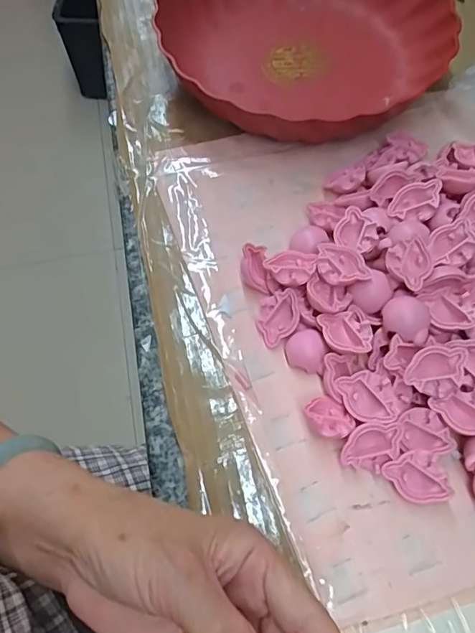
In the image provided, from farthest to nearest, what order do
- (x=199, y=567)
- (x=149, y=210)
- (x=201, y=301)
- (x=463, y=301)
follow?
1. (x=149, y=210)
2. (x=201, y=301)
3. (x=463, y=301)
4. (x=199, y=567)

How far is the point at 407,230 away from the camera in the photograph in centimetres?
32.4

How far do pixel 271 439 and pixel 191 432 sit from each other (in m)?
0.05

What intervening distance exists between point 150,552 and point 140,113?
0.36m

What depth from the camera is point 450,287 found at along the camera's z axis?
0.32 meters

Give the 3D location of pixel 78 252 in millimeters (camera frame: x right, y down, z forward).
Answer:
(-407, -164, 1282)

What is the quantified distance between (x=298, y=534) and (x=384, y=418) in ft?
0.27

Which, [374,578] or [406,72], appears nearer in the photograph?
[374,578]

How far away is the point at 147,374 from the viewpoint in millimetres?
330

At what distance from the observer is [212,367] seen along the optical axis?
32.2 cm

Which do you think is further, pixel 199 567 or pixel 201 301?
pixel 201 301

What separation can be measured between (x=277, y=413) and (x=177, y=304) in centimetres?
10.2

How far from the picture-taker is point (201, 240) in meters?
0.37

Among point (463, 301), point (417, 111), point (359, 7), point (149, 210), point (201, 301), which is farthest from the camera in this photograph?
point (359, 7)

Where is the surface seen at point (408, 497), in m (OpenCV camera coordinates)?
(0.097, 0.102, 0.283)

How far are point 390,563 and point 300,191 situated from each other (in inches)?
10.32

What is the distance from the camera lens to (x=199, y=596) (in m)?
0.19

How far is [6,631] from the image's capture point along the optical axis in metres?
0.20

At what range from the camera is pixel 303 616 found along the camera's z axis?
205mm

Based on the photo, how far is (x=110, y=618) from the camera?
0.736 ft

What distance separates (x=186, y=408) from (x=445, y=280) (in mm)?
181

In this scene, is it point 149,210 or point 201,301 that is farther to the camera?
point 149,210

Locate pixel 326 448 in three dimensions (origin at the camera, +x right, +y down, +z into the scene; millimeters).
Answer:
(54, 79, 300)
